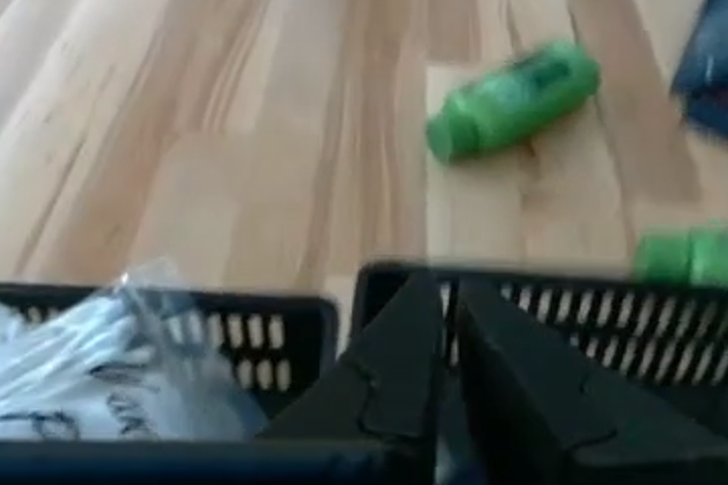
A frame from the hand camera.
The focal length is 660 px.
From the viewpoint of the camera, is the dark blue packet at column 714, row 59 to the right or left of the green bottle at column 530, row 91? right
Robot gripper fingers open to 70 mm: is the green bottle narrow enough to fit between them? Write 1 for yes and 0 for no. 1
